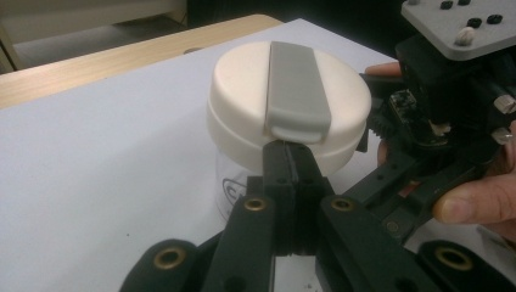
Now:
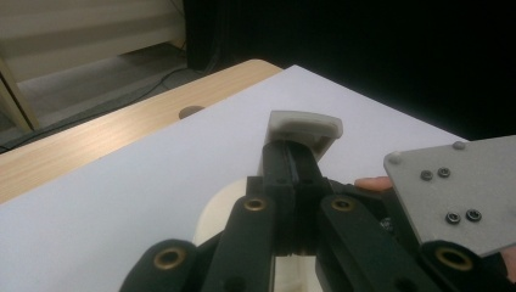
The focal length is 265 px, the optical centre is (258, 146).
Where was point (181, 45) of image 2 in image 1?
[182, 19]
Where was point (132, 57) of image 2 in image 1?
[130, 29]
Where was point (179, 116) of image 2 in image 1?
[183, 53]
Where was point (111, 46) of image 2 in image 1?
[109, 13]
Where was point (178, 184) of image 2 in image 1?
[180, 105]
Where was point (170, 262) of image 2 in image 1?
on the gripper
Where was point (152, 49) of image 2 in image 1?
[151, 22]
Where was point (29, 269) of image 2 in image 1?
[36, 161]
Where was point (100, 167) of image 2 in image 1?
[103, 87]
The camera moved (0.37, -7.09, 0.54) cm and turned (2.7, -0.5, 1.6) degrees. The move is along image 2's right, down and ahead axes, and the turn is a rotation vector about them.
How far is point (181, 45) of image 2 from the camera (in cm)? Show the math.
Same point in image 1: (182, 19)
Lens distortion: small
Without the rotation = (182, 19) rotated by (-2.7, 0.5, -1.6) degrees = (183, 36)
Disparity in y = 36 - 45 = -9 px, too small to triangulate
Estimated depth: about 203.0 cm
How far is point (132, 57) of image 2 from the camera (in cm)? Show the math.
Same point in image 1: (130, 29)
Lens distortion: small
Without the rotation = (130, 29) rotated by (-2.7, 0.5, -1.6) degrees = (132, 48)
Disparity in y = 48 - 57 = -9 px, too small to triangulate
Estimated depth: about 191.3 cm
